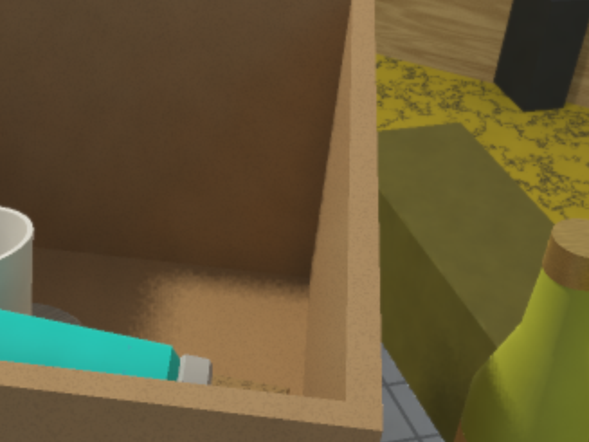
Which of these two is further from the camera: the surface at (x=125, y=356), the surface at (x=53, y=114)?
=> the surface at (x=53, y=114)
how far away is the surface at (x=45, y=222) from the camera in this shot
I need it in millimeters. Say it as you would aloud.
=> eight hundred thirty-three millimetres
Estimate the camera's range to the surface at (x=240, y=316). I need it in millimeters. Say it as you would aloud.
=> eight hundred three millimetres
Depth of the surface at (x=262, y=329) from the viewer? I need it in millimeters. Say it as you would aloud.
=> seven hundred ninety-four millimetres
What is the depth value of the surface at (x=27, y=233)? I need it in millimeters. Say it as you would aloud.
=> five hundred eighty-eight millimetres
